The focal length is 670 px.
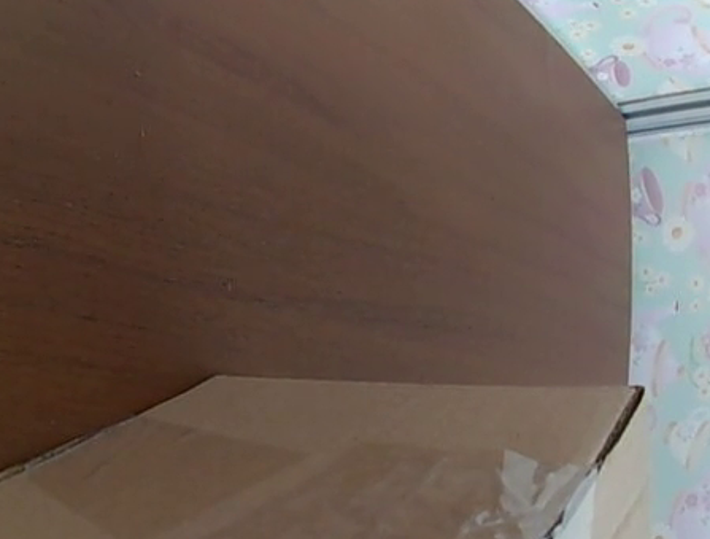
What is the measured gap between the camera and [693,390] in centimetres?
62.2

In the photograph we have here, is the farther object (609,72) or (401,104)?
(609,72)

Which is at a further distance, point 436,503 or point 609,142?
point 609,142

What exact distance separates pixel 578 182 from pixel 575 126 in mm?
50

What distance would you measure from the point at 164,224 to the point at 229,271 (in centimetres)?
3.4

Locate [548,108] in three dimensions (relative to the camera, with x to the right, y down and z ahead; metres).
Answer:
(0.153, -0.125, 0.498)

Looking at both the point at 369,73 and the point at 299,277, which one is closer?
the point at 299,277

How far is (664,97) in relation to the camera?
671mm

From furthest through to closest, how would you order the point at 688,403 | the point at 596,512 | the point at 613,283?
the point at 688,403
the point at 613,283
the point at 596,512

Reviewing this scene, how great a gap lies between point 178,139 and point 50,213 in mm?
61

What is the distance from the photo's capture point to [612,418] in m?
0.14

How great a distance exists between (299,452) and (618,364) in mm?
501

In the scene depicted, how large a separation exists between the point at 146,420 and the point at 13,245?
0.243ft

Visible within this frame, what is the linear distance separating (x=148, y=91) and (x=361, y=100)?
122 millimetres

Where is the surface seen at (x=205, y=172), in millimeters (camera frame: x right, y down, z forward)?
(-57, -38, 254)

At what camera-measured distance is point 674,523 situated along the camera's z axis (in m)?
0.60

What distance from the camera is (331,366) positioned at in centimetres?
29.7

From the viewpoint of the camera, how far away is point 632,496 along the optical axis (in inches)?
5.46

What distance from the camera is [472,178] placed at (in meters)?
0.40

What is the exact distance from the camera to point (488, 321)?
1.321 ft

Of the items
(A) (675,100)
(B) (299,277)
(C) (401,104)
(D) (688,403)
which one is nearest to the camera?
(B) (299,277)

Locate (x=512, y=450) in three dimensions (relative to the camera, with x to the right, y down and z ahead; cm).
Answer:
(3.4, 3.8, 13.5)

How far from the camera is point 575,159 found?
0.53 metres
